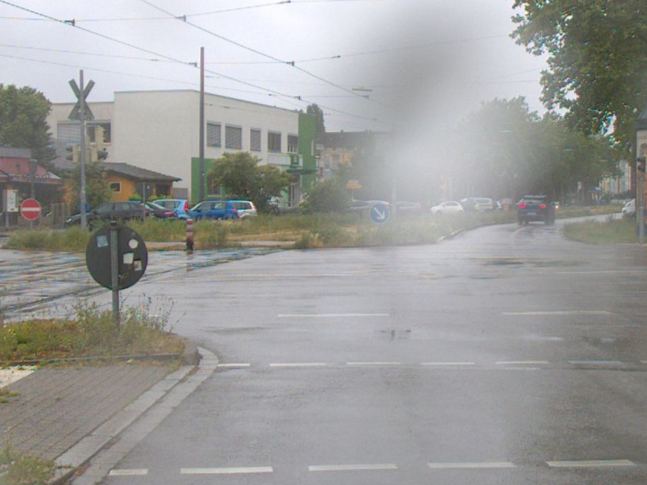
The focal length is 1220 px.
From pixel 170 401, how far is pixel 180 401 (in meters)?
0.10

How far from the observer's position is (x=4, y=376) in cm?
1016

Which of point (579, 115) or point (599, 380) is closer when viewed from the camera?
point (599, 380)

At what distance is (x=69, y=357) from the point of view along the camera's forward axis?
11.0 metres

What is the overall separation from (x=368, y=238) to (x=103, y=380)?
2550 centimetres

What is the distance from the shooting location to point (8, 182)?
225 ft

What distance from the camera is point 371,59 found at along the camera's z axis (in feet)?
117

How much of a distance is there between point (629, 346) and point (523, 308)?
4088mm

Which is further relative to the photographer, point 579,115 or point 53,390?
point 579,115

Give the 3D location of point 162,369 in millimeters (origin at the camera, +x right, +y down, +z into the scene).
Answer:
(-1364, 1031, 10485)

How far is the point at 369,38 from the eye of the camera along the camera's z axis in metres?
35.8

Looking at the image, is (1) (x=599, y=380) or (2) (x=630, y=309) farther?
(2) (x=630, y=309)

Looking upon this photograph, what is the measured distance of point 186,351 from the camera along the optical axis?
36.1 ft

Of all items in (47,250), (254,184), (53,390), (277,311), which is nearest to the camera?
(53,390)

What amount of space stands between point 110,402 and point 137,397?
0.32m

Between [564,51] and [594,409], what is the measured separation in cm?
4530

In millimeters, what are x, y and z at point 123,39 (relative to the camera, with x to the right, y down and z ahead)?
(-1523, -1479, 9318)

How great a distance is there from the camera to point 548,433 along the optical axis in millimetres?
7784

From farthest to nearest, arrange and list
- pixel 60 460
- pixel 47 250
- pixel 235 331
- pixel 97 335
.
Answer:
pixel 47 250, pixel 235 331, pixel 97 335, pixel 60 460

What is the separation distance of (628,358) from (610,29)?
3930 cm

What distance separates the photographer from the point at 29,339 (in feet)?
38.1

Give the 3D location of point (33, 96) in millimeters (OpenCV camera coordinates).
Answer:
(-16209, -7796, 68734)

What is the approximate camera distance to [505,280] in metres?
20.3
